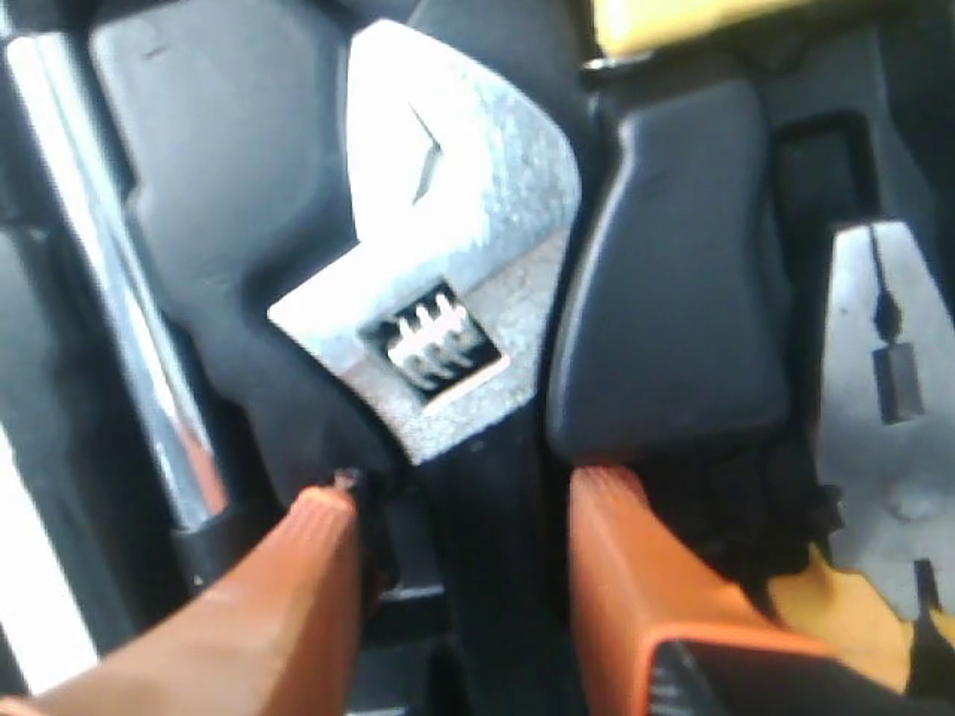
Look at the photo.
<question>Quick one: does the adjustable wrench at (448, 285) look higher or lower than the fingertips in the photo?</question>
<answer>Higher</answer>
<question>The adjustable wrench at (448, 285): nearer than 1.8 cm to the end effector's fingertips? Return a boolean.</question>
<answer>False</answer>
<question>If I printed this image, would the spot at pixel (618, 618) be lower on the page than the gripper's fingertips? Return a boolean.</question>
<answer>True</answer>
